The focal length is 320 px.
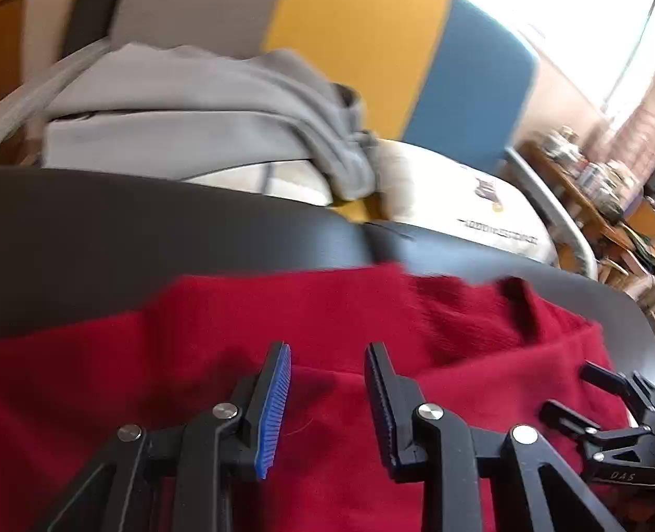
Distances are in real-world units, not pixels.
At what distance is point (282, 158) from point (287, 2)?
385 mm

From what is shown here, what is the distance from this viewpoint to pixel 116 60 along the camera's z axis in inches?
14.86

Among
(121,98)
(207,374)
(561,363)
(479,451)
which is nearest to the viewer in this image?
(479,451)

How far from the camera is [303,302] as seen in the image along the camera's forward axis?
6.84 inches

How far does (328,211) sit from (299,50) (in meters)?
0.504

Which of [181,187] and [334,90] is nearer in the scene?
[181,187]

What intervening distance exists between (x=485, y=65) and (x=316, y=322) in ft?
2.771

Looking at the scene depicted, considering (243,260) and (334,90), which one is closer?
(243,260)

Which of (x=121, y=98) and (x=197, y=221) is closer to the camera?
(x=197, y=221)

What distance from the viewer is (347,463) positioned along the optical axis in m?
0.127

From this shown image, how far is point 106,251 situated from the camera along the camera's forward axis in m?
0.175

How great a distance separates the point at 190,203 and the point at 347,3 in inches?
23.93

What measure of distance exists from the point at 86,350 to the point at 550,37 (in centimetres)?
152.4

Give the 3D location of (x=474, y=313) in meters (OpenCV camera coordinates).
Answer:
(0.111, 0.036, 0.222)

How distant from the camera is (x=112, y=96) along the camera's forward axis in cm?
35.5

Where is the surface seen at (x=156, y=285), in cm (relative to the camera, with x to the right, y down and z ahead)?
(-10.5, 1.2, 17.6)

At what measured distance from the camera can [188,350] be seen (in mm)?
133

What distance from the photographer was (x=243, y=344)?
0.146m

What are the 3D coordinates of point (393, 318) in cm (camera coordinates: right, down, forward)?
(4.0, 3.2, 19.1)

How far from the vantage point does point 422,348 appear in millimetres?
186

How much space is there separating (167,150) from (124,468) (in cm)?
41.5

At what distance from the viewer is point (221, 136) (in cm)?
40.4

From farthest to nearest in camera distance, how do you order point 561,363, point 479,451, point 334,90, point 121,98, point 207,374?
point 334,90 > point 121,98 > point 561,363 > point 207,374 > point 479,451
